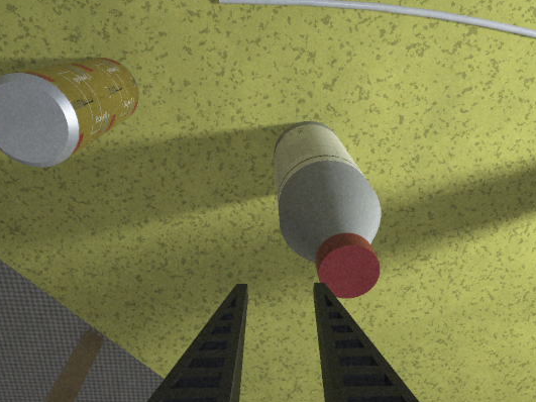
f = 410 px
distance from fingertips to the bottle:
69 mm
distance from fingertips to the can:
163 mm
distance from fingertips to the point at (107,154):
273 mm
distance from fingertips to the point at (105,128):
193 mm
